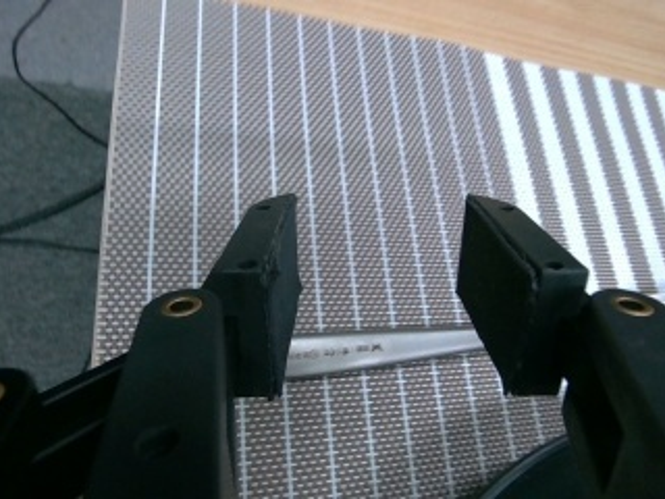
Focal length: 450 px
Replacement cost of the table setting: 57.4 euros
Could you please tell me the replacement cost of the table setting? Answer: The replacement cost of the table setting is 57.4 euros.
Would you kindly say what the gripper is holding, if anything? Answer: Nothing, its fingers are open
Next, the distance between pixel 92,298 and the spot located at 402,346. Give it in cm. Answer: 70.7 cm.
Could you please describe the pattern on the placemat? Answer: The placemat has a woven texture with pale stripes, some thin and some thick.
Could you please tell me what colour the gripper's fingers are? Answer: The gripper's fingers are black.
